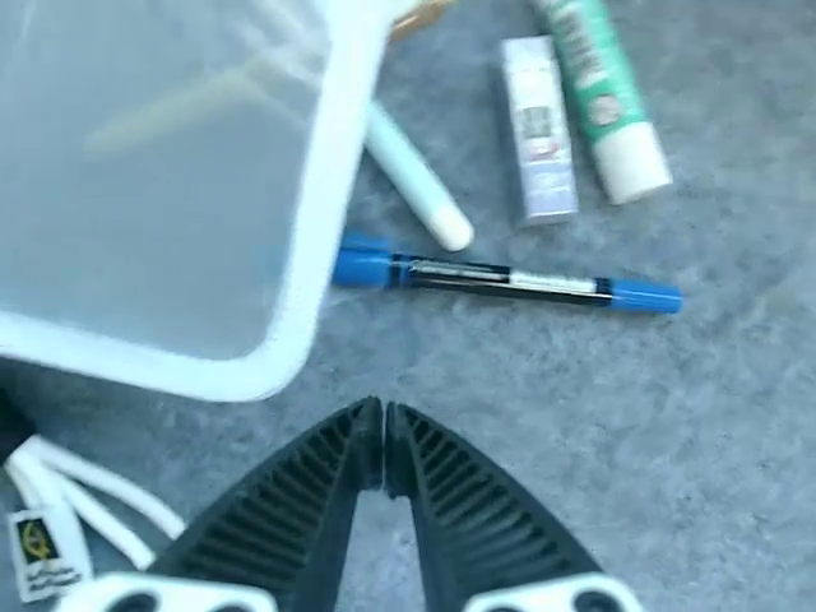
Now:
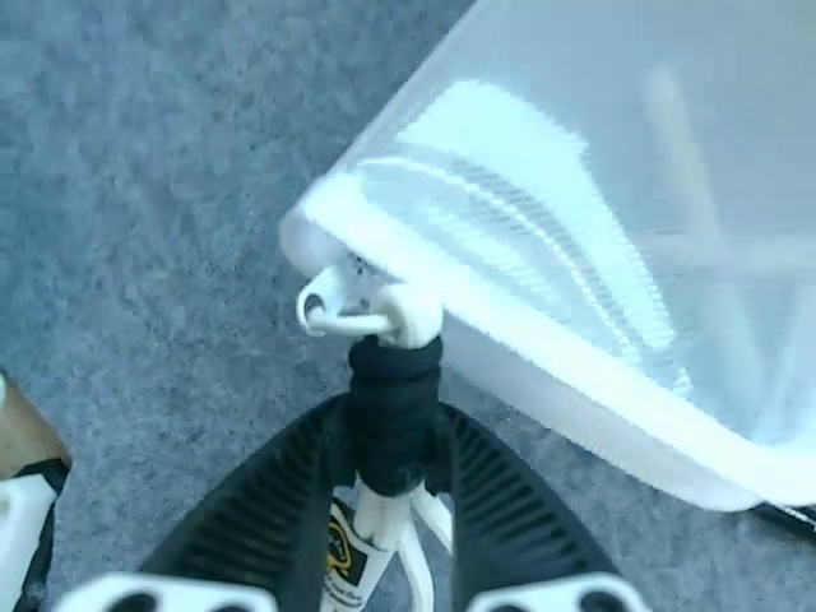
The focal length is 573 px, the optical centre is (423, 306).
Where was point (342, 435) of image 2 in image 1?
on the gripper
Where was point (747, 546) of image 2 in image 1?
[465, 321]
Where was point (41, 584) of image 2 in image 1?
out of view
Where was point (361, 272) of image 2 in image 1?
out of view
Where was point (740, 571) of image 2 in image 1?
[465, 345]
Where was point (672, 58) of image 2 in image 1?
out of view
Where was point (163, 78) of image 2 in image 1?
out of view
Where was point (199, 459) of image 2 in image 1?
out of view
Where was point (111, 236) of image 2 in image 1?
out of view
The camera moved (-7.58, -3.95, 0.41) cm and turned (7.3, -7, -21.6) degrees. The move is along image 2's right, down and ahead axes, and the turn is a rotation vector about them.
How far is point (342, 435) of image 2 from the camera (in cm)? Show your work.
In image 1: it moves with the camera, so can't triangulate
Depth by eye ~ 11.5 cm
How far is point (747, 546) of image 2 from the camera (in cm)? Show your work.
In image 1: (465, 321)
Lens distortion: small
Corrected for the turn = (465, 321) rotated by (-7.3, 7, 21.6) degrees = (513, 422)
Shift in x = 513 - 747 = -234 px
Pixels from centre = 513 - 423 = 90 px
Depth = (focal length * move right - pixels from centre * move ahead) / shift = (573 * (-7.58) - 90 * 0.41) / (-234) = (-4343.34 - 36.9) / (-234) = -4380.24 / (-234) = 18.7 cm
